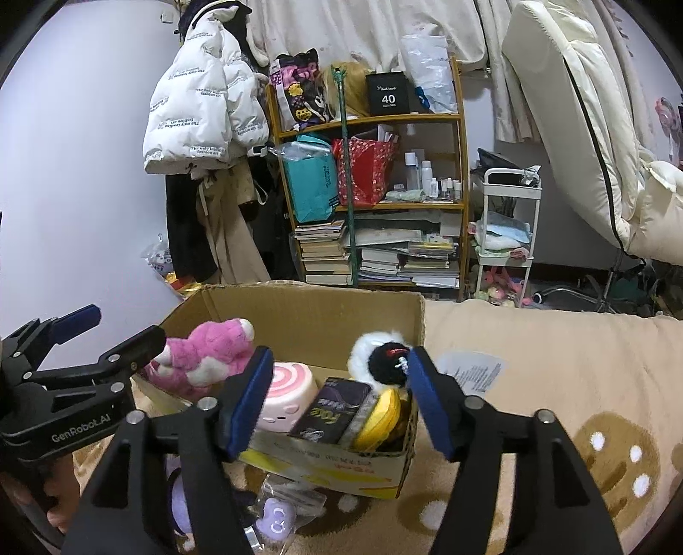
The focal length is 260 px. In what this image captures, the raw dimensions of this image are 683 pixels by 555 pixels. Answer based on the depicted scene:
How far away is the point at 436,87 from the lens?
66.5 centimetres

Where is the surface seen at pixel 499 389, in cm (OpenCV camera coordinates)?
(17.5, 11.6, 23.4)

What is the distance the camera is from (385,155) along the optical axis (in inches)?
33.70

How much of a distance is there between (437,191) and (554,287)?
73.1 centimetres

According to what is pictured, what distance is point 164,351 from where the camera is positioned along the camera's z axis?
0.569 ft

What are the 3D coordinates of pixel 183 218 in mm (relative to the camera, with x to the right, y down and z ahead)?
(-610, -251, 871)

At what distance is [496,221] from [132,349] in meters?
0.991

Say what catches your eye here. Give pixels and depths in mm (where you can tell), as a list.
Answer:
- cardboard box [307,312]: 258 mm
- pink plush bear [205,354]: 199 mm
- bagged lilac toy [278,517]
- dark tissue pack [337,410]: 176 mm
- pink swirl cushion [286,393]: 209 mm

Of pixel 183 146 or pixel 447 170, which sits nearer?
pixel 183 146

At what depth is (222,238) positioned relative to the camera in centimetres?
101.6

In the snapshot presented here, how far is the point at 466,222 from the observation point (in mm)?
859

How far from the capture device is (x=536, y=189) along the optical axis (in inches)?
22.95

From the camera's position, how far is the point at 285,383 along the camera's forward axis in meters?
0.220

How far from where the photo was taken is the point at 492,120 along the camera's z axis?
2.737 feet

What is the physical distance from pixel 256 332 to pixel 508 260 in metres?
0.782

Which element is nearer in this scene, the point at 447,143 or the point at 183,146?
the point at 183,146

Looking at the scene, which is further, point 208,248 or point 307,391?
point 208,248

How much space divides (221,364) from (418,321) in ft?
0.561
